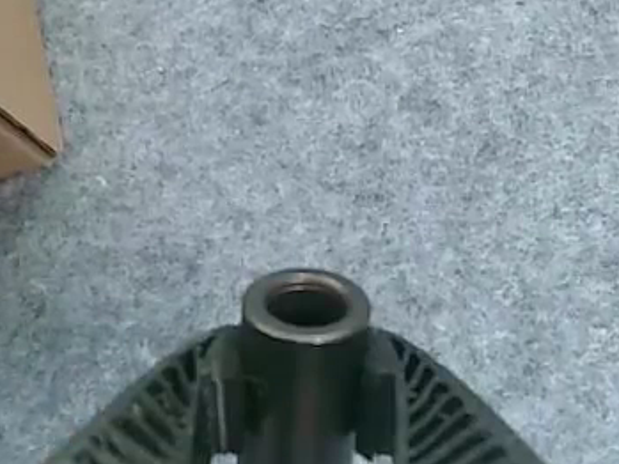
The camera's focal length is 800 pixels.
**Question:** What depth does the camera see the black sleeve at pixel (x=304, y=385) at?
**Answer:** About 11.6 cm.

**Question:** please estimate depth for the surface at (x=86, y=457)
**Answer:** About 9.8 cm.

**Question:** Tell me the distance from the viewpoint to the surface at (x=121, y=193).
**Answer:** About 21.3 cm.

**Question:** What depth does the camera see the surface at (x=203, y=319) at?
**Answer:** About 20.1 cm.

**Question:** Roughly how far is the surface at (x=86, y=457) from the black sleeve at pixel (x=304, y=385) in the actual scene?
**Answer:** About 3.1 cm.

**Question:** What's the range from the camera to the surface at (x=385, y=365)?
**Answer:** About 11.7 cm.

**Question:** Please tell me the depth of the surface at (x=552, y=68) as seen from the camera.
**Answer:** About 20.2 cm.

